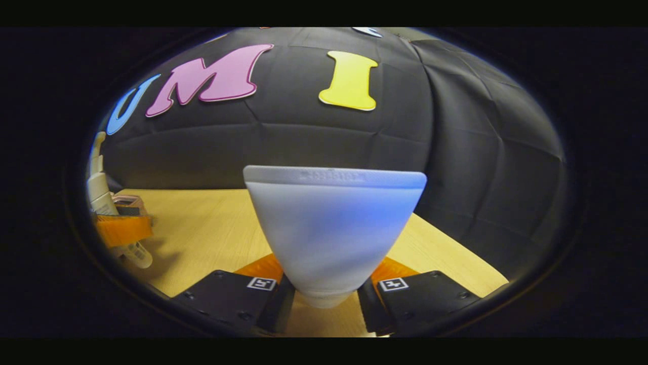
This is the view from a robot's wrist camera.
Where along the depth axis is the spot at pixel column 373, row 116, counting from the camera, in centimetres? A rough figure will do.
Around 42 cm.
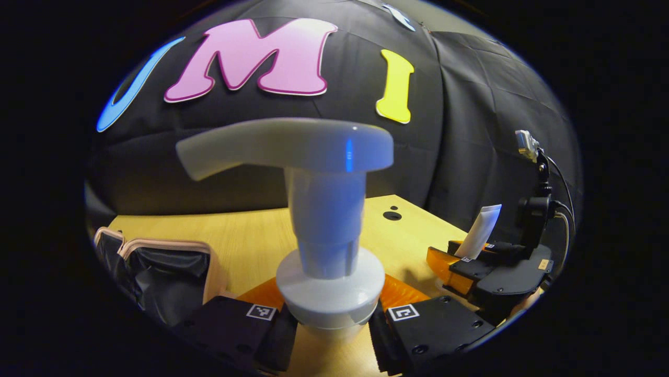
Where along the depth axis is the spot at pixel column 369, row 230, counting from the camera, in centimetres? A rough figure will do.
Around 38 cm.
